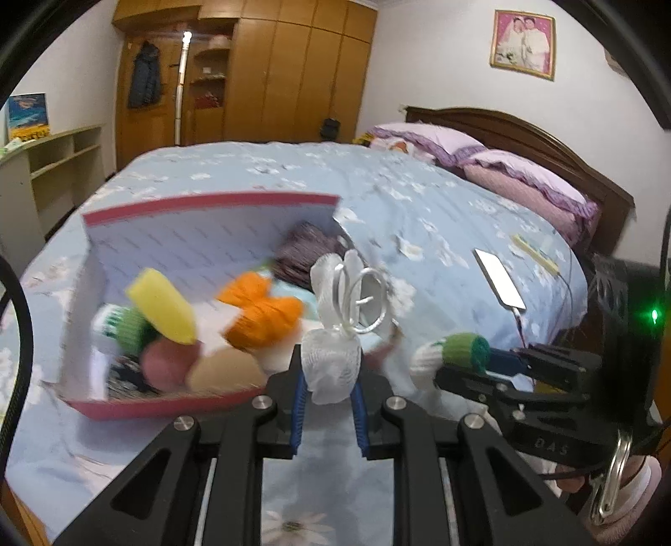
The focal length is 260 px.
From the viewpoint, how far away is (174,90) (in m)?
1.923

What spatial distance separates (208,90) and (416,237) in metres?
3.184

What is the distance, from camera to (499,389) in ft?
0.368

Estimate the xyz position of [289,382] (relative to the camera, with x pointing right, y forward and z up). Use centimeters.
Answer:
(-1.3, 9.1, -3.6)

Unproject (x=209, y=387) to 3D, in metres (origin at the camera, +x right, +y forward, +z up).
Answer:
(-0.077, 0.150, -0.067)

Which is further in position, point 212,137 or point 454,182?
point 212,137

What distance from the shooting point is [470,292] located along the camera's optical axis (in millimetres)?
345

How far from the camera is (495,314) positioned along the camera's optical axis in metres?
0.329

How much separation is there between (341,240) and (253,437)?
0.241m

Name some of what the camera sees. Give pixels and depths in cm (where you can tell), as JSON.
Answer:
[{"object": "white pouch", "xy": [334, 366], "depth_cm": 9.3}, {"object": "box", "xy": [113, 410]}]

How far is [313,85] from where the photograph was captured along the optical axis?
2.261m

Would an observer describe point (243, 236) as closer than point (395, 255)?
Yes

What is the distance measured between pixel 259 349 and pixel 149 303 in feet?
0.291

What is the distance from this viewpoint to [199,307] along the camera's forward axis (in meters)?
0.229

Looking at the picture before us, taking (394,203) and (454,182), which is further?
(454,182)

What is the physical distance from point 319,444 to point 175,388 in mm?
115

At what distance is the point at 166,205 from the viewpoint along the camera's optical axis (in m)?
0.199

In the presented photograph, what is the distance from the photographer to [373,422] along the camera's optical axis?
0.073 m
